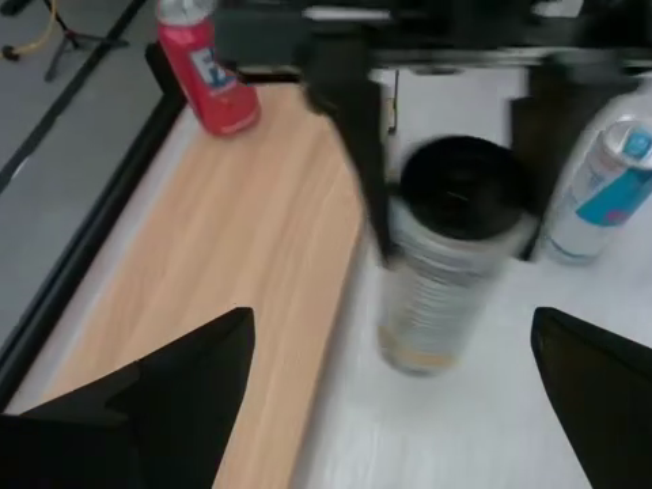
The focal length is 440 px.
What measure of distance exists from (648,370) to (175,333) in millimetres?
328

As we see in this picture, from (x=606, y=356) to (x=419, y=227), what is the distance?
94 mm

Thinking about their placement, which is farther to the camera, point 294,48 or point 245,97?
point 245,97

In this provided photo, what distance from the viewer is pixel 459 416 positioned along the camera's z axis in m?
0.335

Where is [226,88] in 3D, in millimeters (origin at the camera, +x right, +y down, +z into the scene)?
(-89, -139, 398)

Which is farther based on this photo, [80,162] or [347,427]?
[80,162]

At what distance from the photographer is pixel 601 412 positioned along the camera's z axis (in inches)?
3.05

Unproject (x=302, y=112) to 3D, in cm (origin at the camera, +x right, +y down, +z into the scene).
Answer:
(-2.4, -13.7, 45.9)

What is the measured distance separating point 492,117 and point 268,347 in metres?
0.360

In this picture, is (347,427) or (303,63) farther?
(347,427)

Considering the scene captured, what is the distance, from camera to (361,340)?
37.5cm

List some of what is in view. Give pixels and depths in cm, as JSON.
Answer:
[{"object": "tall can", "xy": [447, 251], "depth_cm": 16.0}]

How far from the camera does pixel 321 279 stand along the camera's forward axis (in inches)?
14.04

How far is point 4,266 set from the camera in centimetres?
146.2

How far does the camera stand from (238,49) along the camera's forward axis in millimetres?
137

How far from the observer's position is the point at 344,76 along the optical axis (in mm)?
141

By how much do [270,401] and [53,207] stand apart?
5.161ft

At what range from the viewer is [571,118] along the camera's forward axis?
0.514 feet
